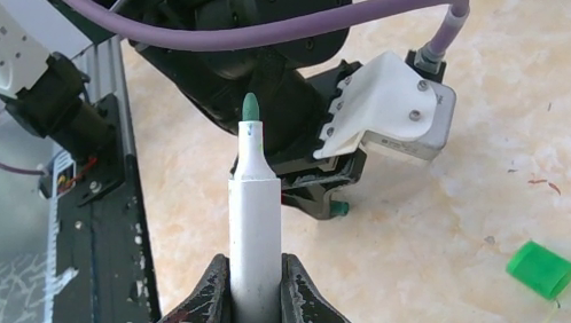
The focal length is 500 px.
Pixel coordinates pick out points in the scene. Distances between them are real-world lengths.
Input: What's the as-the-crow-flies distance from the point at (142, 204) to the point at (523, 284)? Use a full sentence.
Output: From the point at (142, 204) to the point at (523, 284) it is 15.6in.
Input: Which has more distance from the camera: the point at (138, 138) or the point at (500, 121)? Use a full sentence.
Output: Of the point at (500, 121) and the point at (138, 138), the one sitting further away is the point at (138, 138).
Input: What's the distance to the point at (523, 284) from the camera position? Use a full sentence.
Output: Looking through the camera, the point at (523, 284) is about 12.1in away.
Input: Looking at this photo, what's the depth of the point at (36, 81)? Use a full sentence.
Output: Looking through the camera, the point at (36, 81) is about 21.6in away.
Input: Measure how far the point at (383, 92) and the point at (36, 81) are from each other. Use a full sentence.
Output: The estimated distance from the point at (36, 81) to the point at (383, 92) is 17.2in.
